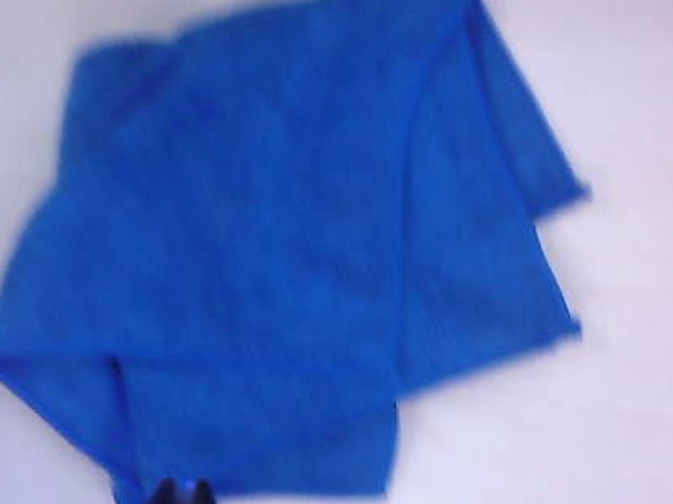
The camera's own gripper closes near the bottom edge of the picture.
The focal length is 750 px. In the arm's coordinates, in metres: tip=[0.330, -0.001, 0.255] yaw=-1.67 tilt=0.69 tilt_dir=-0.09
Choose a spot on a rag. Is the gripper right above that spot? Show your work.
Rag: at (277, 251)
Spot straight below the gripper: (235, 369)
Error right in the image ~ 0.015 m
Error up in the image ~ 0.045 m
Image right, in the arm's axes = (cos(yaw), sin(yaw)) = (cos(-1.67), sin(-1.67)) = (-0.099, -0.995)
Image up, in the arm's axes = (-sin(yaw), cos(yaw)) = (0.995, -0.099)
Move = error right * image right + error up * image up = 0.015 * (-0.099, -0.995) + 0.045 * (0.995, -0.099) = (0.043, -0.019) m
New position = tip + move = (0.330, -0.001) + (0.043, -0.019) = (0.373, -0.020) m
Length of the move = sqrt(0.043**2 + (-0.019)**2) = 0.047 m
Lined up (within 0.02 m)? 0.047 >= 0.02, so no
